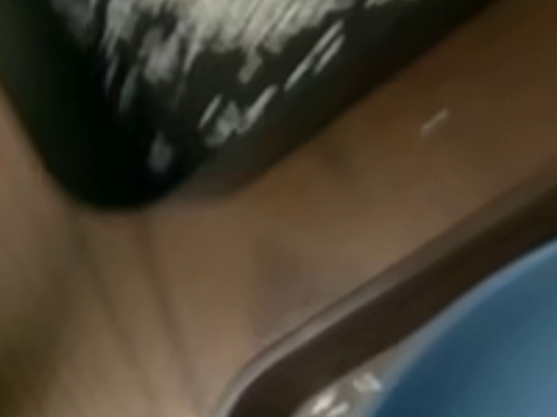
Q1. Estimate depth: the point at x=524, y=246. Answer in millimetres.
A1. about 223 mm

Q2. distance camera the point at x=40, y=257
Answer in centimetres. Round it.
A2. about 29 cm

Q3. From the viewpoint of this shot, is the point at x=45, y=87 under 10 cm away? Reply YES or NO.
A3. NO

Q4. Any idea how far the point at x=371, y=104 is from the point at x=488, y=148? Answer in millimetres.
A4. about 35 mm

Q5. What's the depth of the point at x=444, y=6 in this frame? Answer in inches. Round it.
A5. about 9 in

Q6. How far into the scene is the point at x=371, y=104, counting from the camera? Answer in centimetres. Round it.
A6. about 25 cm

